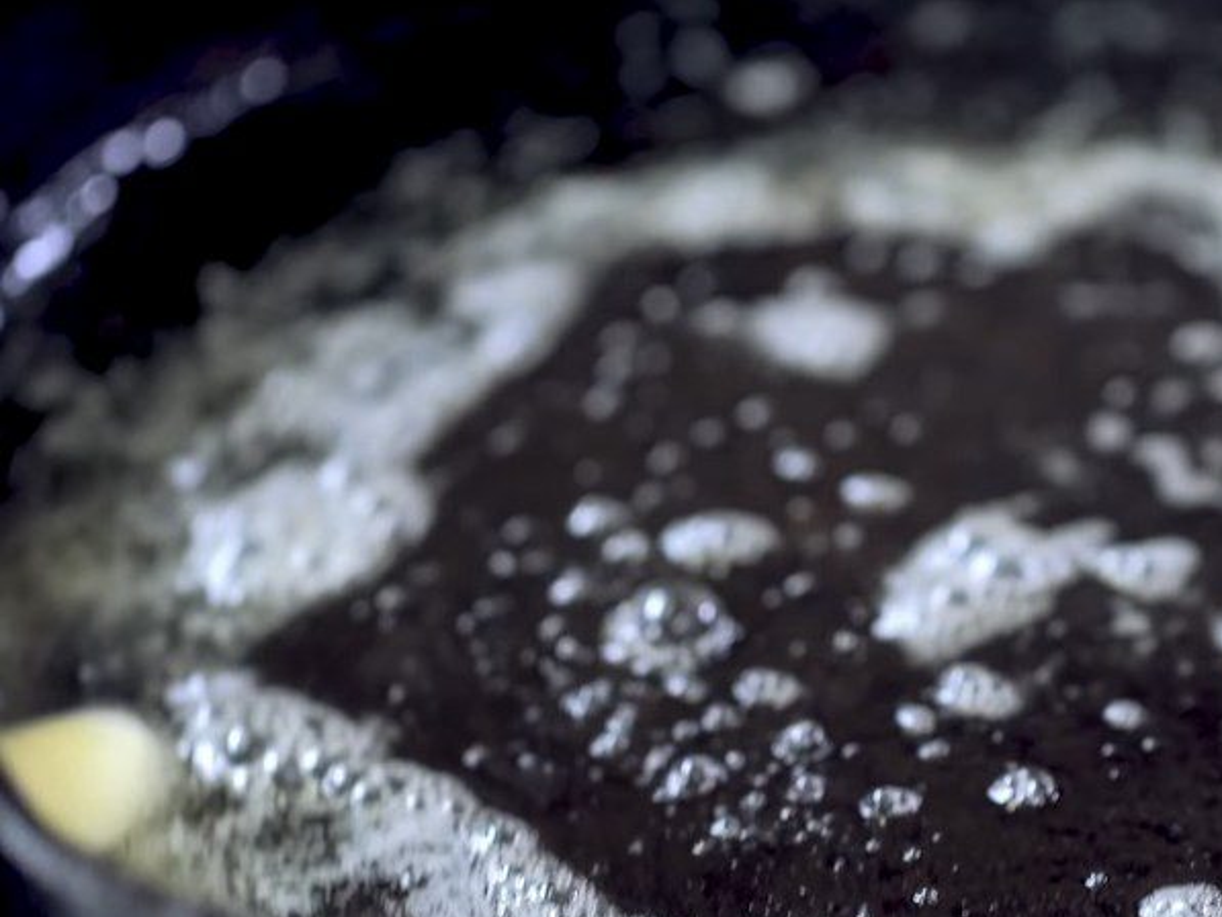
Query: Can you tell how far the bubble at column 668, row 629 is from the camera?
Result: 0.35 m
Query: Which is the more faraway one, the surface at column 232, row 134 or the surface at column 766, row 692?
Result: The surface at column 232, row 134
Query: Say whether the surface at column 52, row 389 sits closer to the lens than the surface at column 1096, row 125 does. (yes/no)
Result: Yes
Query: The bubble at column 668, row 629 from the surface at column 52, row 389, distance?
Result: 0.10 m
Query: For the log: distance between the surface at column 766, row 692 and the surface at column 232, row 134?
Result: 0.14 m
